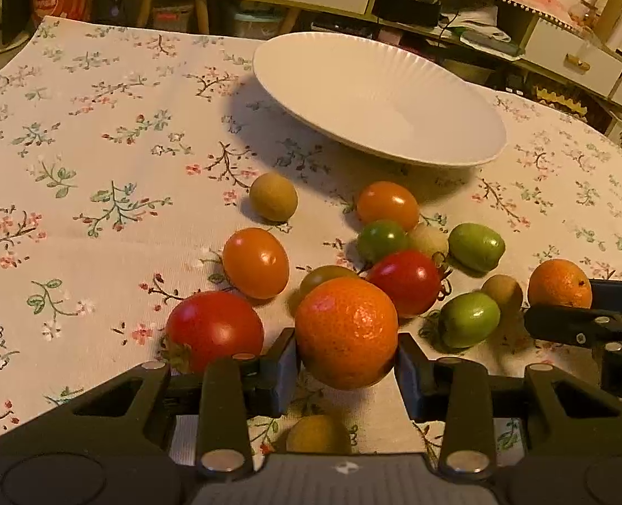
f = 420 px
Question: camera-to-point column 519, row 324 minus camera-to-point column 459, row 435 in cm?
Answer: by 15.3 centimetres

Question: camera-to-point column 86, row 218 minus camera-to-point column 295, row 444 in cm?
Answer: by 6.6 centimetres

Question: camera-to-point column 152, row 9 minus camera-to-point column 128, row 266 in cm?
Answer: by 84.9 centimetres

Question: How far off is point column 57, row 179 from whoever took this picture in cm?
Answer: Depth: 22.4 centimetres.

Question: Distance from point column 459, row 435 to point column 57, row 179 in cm?
Answer: Close to 25.8 centimetres.

